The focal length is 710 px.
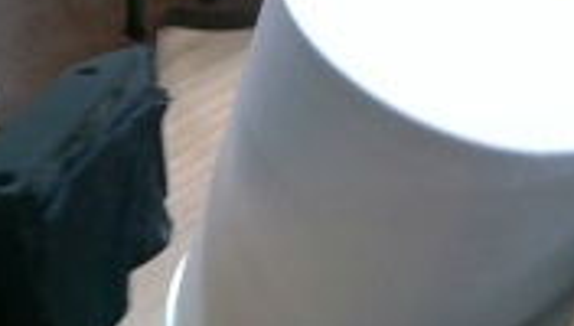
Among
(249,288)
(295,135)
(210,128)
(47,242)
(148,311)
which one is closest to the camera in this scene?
(47,242)

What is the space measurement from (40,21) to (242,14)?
0.08 meters

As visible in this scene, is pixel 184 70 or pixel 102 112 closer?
pixel 102 112

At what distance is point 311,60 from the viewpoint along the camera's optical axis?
86mm

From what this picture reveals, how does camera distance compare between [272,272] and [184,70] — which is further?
[184,70]

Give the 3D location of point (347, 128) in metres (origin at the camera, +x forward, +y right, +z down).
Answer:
(0.086, 0.007, -0.004)

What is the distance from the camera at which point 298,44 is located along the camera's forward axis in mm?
87

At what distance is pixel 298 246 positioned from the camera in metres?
0.10

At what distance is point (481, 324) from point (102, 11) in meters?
0.23

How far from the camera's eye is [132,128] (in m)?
0.09

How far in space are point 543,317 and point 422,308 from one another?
0.066 ft

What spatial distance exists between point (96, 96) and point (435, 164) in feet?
0.13

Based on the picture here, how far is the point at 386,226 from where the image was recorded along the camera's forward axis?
0.09 meters

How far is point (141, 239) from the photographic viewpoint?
9.6 centimetres

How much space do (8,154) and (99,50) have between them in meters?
0.20

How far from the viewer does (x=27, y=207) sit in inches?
2.70

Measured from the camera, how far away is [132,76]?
0.302 feet

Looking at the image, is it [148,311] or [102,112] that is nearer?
[102,112]

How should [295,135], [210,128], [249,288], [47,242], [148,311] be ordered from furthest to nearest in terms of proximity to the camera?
1. [210,128]
2. [148,311]
3. [249,288]
4. [295,135]
5. [47,242]

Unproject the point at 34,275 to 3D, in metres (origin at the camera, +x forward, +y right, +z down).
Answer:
(0.072, -0.024, 0.010)

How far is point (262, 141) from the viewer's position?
0.325 feet

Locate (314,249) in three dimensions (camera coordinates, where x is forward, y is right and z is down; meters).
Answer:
(0.100, 0.004, 0.012)
